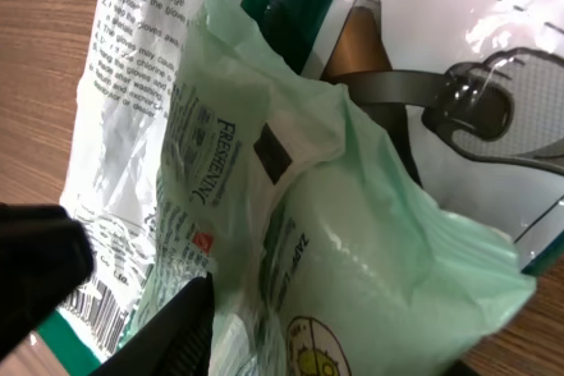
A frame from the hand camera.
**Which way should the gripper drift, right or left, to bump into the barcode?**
left

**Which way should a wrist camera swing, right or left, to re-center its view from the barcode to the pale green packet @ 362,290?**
right

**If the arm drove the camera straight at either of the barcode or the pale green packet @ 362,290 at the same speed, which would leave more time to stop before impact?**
the barcode

